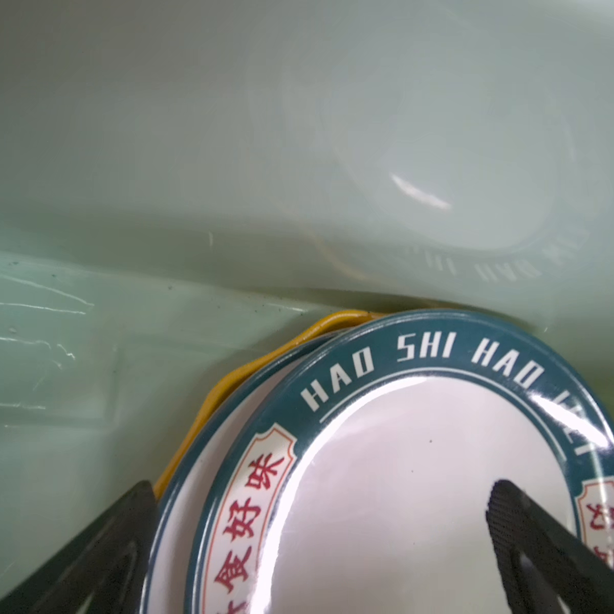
Q: Could you work out how far sideways the hand needs to shift to line up with the larger lettered plate at pixel column 435, row 403, in cm? Just the number. Use signs: + is left.
A: -4.9
Q: Could you work out how far sideways the hand needs to shift to line up with the white green-rimmed plate at pixel column 186, row 491, in cm? Just the number. Use signs: + is left.
A: 4.4
Q: How deep is the larger lettered plate at pixel column 435, row 403 relative to the fingertips, in the gripper's pointing direction, in cm? Just the number.
A: 5.1
Q: By how much should the gripper move forward to bring its tips level with the white green-rimmed plate at pixel column 186, row 491, in cm? Just the number.
A: 1.3
